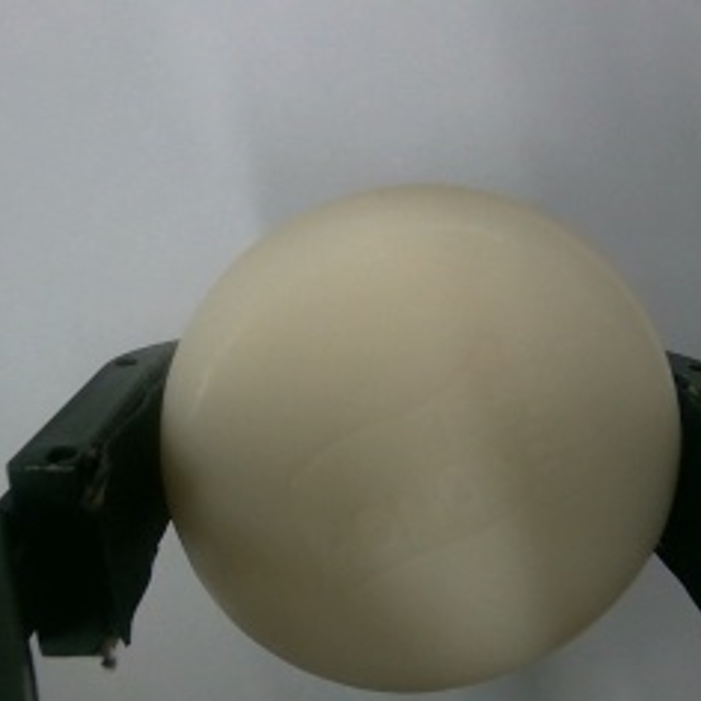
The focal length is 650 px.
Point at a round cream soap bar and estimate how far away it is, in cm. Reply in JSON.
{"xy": [420, 438], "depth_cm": 6.7}
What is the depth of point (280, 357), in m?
0.068
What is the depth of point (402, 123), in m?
0.139
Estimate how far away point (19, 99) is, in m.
0.143
